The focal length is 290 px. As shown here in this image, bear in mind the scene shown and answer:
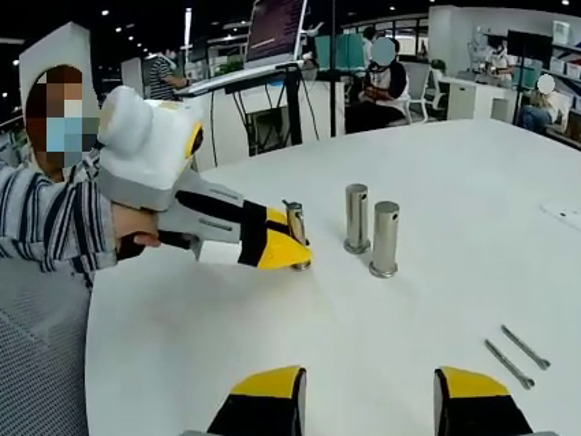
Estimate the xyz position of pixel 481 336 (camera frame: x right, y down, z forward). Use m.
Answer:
(0.135, 0.086, 0.163)

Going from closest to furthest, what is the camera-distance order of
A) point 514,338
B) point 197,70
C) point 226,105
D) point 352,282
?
1. point 514,338
2. point 352,282
3. point 226,105
4. point 197,70

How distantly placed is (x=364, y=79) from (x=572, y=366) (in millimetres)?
2552

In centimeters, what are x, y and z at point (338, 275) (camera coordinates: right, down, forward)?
(4.2, 5.0, 24.9)

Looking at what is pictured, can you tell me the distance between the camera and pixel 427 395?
138mm

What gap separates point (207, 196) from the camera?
0.780 ft

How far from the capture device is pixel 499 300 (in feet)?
0.614

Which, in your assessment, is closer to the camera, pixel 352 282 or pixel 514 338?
pixel 514 338

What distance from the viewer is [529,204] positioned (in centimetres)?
30.8

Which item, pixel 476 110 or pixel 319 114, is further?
pixel 476 110

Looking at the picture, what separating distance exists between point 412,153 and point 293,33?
0.389 meters

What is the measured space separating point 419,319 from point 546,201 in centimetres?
32.6

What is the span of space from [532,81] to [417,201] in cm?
381.5

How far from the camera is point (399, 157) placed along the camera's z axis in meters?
0.489

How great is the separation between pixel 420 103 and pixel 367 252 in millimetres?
2458

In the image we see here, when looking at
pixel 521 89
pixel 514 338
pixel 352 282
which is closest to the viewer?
pixel 514 338

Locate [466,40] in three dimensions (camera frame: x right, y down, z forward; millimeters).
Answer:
(3226, -3715, 4198)

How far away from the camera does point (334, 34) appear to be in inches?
60.27

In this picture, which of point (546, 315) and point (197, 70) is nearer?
point (546, 315)

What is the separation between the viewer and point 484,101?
259.9cm

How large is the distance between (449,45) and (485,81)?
187.1 cm

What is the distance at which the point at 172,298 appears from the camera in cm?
25.1

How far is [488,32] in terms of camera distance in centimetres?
375.7
